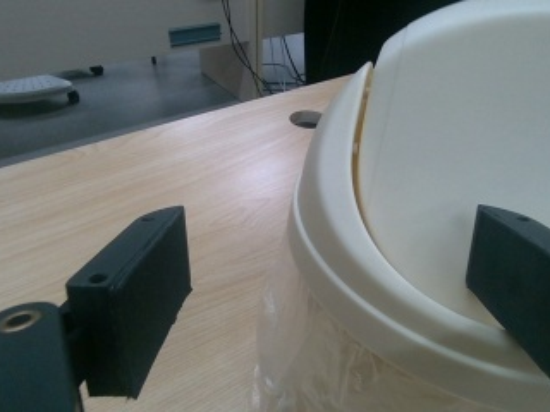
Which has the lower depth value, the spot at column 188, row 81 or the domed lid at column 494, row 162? the domed lid at column 494, row 162
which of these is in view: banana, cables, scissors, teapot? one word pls cables
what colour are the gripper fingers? They're a dark grey, close to black.
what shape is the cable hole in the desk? round, looks oval from this angle
